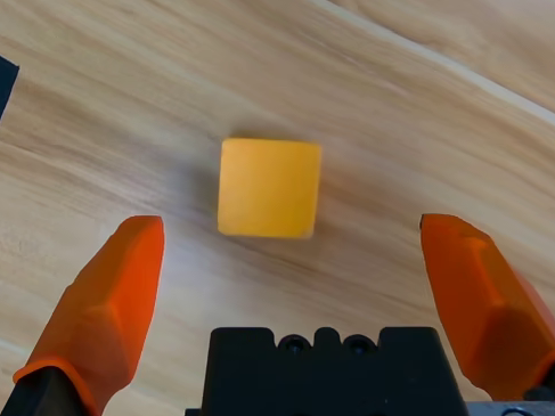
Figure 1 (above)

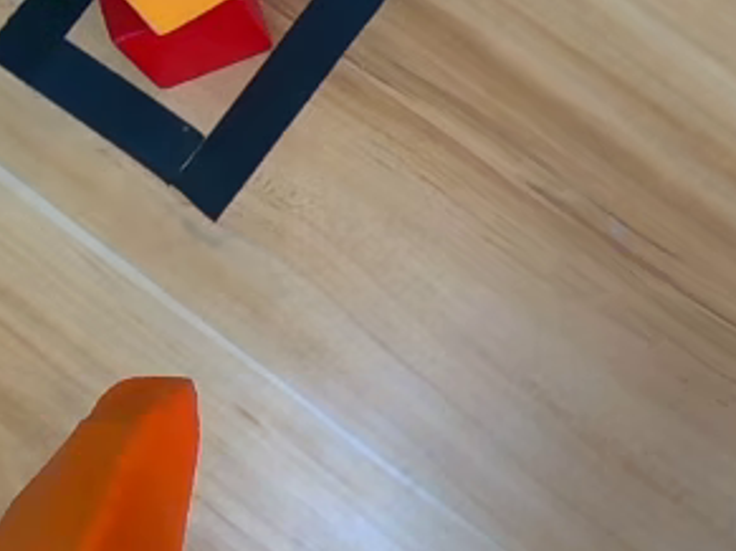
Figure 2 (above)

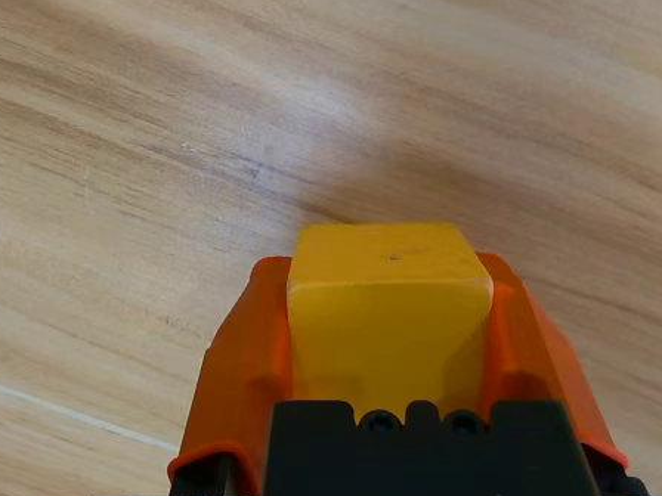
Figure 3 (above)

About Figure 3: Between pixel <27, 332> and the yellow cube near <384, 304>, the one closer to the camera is the yellow cube near <384, 304>.
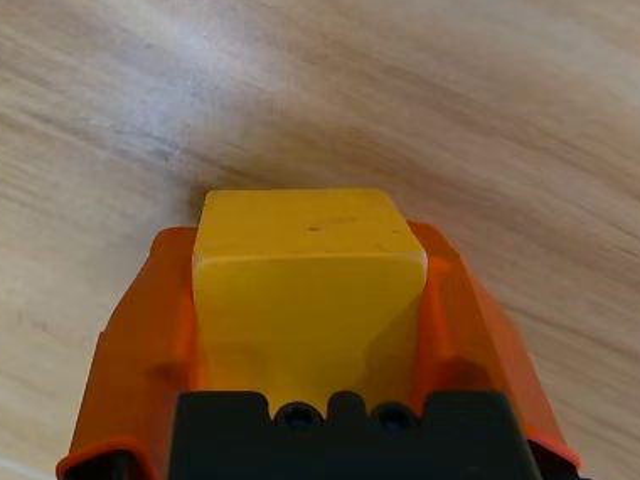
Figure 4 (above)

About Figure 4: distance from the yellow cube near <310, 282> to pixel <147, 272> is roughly 1.3 inches
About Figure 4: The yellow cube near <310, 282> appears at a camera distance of 4.5 inches.
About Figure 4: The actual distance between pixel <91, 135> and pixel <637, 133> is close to 4.8 inches.
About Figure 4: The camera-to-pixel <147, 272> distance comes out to 4.8 inches.
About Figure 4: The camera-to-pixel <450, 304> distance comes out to 4.5 inches.
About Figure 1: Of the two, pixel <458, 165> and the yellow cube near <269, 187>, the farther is pixel <458, 165>.
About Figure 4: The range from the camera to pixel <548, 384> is 7.0 inches.
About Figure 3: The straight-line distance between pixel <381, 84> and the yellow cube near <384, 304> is 2.7 inches.
